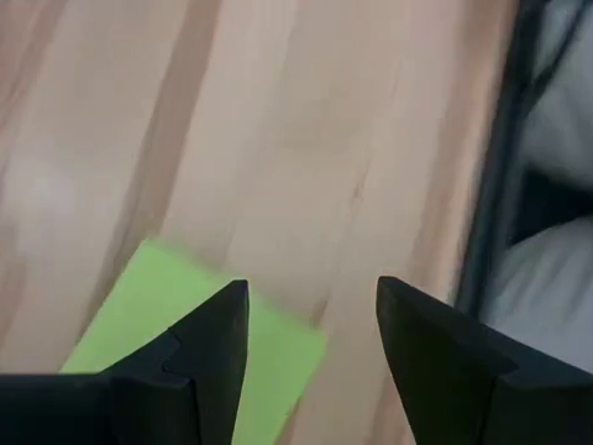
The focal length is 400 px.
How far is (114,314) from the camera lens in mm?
137

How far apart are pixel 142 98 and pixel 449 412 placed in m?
0.146

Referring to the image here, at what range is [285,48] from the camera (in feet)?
0.566

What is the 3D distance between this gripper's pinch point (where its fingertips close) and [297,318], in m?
0.056

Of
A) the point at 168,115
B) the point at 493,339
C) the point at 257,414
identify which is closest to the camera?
the point at 493,339

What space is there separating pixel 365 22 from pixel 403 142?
57 millimetres

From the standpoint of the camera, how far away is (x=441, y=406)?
75 mm

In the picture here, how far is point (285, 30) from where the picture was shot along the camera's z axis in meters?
0.173

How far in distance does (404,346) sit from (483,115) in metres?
0.147

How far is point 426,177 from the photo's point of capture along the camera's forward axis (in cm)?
18.4

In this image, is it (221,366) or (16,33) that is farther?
(16,33)

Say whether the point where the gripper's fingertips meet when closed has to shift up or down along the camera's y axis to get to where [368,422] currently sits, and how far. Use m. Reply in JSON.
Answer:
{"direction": "down", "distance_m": 0.062}

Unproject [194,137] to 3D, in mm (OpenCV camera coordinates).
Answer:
(-41, -34, 158)

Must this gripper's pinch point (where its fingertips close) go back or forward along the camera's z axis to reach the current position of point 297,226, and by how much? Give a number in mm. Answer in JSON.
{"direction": "forward", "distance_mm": 56}

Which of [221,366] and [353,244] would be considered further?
[353,244]

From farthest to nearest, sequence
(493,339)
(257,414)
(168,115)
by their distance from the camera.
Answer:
(168,115), (257,414), (493,339)

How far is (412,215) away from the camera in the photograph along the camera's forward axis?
0.590 feet

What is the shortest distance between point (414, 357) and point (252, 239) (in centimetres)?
9.0

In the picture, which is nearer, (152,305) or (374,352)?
(152,305)

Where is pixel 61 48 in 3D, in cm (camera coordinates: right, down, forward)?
(-9.0, -6.7, 14.8)

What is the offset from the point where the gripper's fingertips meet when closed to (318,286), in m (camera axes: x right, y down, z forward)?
(0.004, 0.006, 0.056)

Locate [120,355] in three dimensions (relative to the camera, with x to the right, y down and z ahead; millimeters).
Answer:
(-61, 46, 134)

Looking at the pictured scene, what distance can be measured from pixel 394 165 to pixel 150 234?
10.8 centimetres

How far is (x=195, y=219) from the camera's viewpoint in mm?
156

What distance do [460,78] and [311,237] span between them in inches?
4.20

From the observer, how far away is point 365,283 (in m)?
0.171

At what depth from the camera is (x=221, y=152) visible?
0.161m
